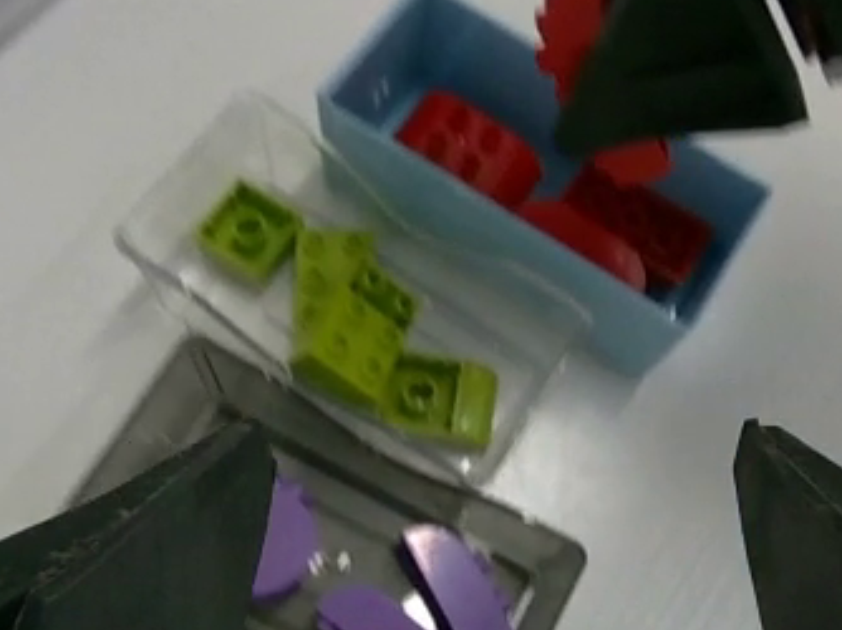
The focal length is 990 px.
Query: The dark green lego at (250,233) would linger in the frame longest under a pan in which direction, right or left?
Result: left
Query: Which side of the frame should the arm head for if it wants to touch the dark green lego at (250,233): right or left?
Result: left
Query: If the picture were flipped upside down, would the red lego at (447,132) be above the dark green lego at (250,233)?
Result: no
